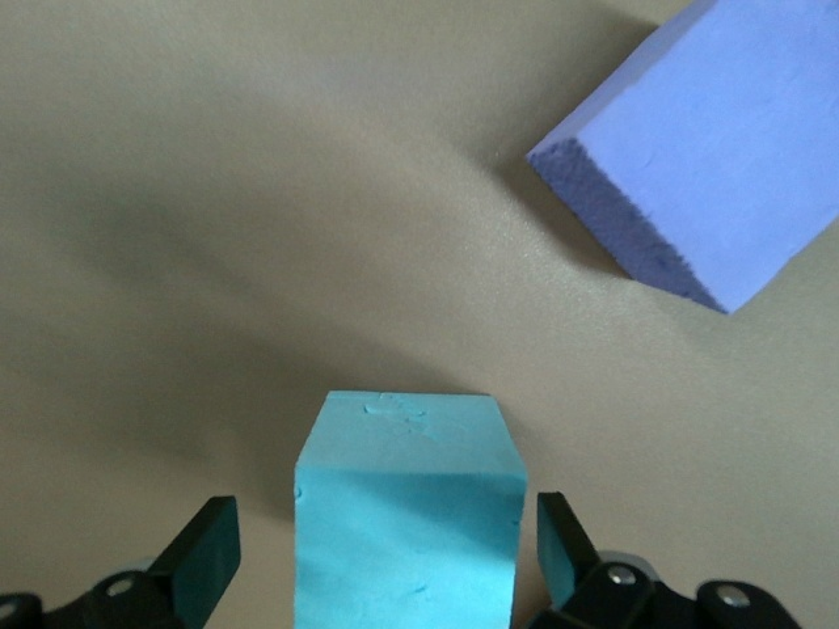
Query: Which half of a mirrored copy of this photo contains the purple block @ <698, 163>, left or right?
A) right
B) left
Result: B) left
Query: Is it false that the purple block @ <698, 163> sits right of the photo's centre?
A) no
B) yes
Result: A) no
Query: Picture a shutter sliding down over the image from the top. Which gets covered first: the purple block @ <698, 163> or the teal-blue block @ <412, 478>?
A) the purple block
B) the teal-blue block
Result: A) the purple block
